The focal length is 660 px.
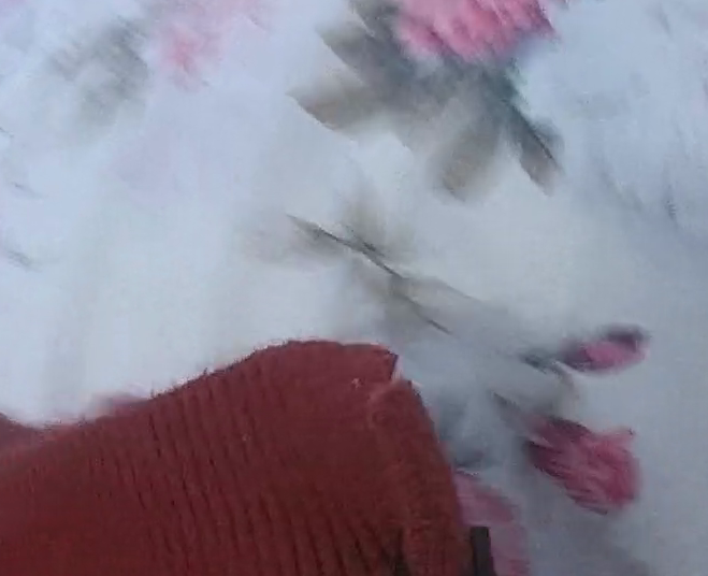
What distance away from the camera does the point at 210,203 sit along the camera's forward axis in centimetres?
28.3

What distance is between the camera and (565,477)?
16.2cm

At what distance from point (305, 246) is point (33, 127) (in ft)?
0.974

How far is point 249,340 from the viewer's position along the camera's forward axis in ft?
0.779

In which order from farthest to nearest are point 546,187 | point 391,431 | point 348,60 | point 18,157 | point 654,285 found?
point 18,157 → point 348,60 → point 546,187 → point 654,285 → point 391,431

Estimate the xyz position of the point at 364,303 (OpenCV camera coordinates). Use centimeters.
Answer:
(0.4, 0.5, 21.9)

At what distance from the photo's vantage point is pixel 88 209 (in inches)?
13.28

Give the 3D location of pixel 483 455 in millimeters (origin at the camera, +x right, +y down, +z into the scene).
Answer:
(36, 46, 177)

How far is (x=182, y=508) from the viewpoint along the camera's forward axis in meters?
0.170

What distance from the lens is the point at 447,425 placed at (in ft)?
0.610

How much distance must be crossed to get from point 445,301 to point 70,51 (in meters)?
0.390

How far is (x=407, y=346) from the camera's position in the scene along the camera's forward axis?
0.669ft

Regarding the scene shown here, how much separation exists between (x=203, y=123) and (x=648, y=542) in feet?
0.868

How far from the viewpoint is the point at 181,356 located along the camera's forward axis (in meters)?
0.253

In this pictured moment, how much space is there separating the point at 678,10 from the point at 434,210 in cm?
11.8

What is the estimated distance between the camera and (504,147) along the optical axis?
0.709ft

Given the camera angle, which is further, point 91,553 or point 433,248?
point 433,248

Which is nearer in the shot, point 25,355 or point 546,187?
point 546,187

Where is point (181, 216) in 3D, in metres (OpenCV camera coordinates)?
(-0.077, -0.033, 0.290)

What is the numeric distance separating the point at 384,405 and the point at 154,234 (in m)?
0.190

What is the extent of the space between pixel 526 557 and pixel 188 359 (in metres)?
0.149

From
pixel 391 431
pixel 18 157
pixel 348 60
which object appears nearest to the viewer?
pixel 391 431

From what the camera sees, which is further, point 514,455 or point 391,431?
point 514,455
